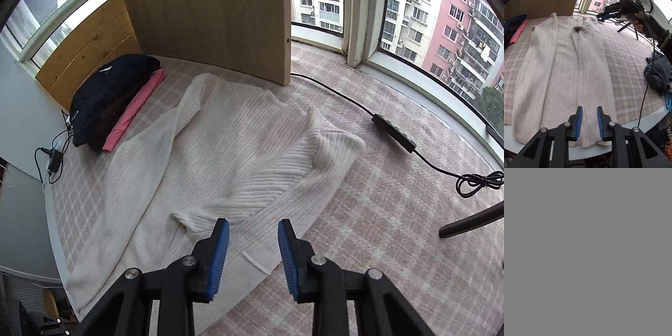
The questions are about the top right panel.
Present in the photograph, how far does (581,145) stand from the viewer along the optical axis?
0.423ft

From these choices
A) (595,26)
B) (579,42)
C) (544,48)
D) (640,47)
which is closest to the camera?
(544,48)

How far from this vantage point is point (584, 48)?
0.215m

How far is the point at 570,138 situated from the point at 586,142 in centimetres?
9.6

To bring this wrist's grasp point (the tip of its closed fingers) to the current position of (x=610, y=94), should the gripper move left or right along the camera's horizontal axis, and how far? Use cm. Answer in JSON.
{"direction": "right", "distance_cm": 5.2}

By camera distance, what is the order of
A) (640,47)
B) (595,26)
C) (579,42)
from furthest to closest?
(640,47), (595,26), (579,42)

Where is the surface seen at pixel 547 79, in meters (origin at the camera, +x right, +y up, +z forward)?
(-0.090, 0.011, 0.157)

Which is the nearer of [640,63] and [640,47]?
[640,63]

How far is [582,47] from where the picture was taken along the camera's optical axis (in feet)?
0.699

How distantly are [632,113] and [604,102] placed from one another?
0.113 m

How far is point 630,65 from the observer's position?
0.926 ft

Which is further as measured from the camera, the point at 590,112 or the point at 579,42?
the point at 579,42

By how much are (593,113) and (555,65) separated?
0.147 m

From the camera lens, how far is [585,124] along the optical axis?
0.469 feet

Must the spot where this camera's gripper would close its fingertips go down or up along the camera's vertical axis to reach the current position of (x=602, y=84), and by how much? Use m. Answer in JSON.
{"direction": "up", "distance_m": 0.038}

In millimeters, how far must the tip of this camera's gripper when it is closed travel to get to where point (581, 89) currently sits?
57

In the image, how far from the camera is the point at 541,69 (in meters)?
0.160

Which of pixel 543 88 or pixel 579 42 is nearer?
pixel 543 88

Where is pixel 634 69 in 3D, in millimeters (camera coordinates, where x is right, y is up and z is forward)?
(191, 61, 280)

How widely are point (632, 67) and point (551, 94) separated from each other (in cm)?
30.3

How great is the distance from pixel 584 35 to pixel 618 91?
220 mm

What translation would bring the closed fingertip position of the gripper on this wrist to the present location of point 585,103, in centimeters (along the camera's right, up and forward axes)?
(-0.8, -0.2, 3.2)

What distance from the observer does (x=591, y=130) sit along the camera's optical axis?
0.140 m

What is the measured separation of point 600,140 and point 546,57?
0.767ft

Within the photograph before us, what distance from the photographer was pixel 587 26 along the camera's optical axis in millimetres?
260

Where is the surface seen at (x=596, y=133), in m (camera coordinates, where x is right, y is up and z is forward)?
(0.017, -0.104, 0.140)

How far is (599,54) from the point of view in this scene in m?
0.233
